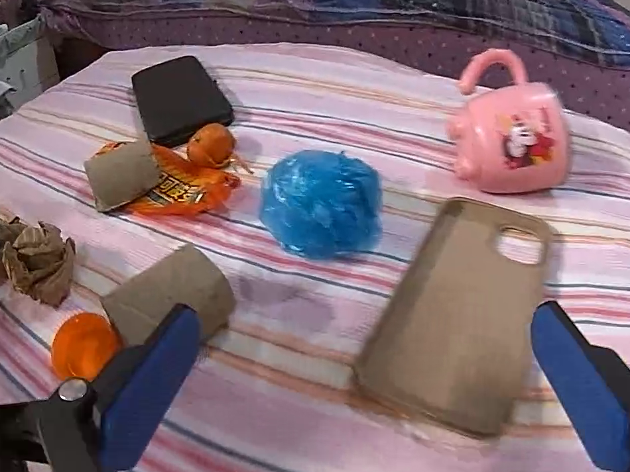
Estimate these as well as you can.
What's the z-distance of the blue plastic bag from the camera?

Close to 20.6 cm.

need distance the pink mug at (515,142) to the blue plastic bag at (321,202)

The distance is about 13.0 cm.

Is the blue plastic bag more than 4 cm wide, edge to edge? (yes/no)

Yes.

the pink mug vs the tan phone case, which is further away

I'd go with the pink mug.

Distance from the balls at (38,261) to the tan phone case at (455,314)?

It comes to 23.0 cm.

